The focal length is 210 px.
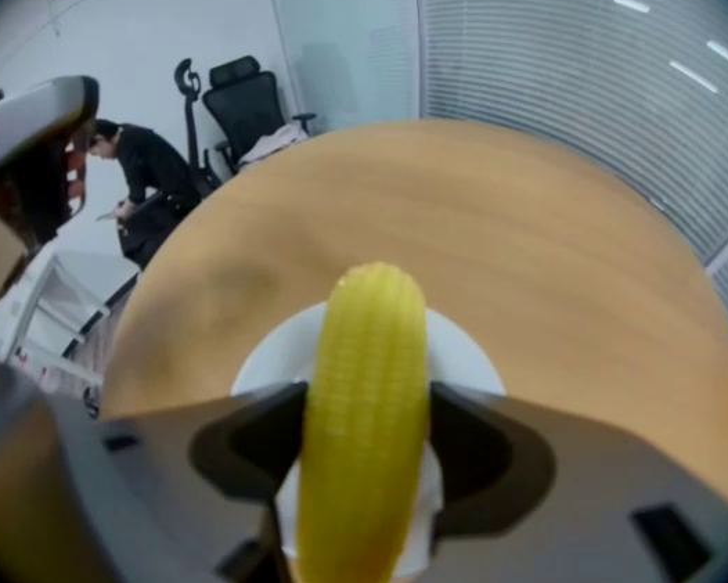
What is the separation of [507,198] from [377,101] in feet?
3.063

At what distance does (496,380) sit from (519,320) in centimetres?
5.5

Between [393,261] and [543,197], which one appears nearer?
[393,261]

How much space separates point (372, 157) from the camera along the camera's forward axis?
29.9 cm

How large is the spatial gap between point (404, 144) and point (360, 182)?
167mm

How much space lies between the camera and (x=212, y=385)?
118 millimetres

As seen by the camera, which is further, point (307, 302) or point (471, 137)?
point (471, 137)

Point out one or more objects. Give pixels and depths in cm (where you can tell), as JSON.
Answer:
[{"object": "corn cob", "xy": [364, 421]}, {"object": "plate", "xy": [467, 352], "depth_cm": 11.0}]

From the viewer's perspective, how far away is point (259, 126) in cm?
111.8

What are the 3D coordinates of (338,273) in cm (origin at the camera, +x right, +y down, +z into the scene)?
(-2.0, -1.4, 16.4)

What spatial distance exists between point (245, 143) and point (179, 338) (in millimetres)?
1598

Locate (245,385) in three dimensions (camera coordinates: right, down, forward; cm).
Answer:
(-6.9, 5.5, 10.7)

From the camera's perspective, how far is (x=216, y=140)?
108.9cm

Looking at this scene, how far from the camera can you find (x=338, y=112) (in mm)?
976

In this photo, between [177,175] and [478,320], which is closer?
[478,320]

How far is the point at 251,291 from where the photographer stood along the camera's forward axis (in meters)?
0.161

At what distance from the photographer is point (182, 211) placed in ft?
2.730

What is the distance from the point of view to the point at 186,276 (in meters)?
0.181
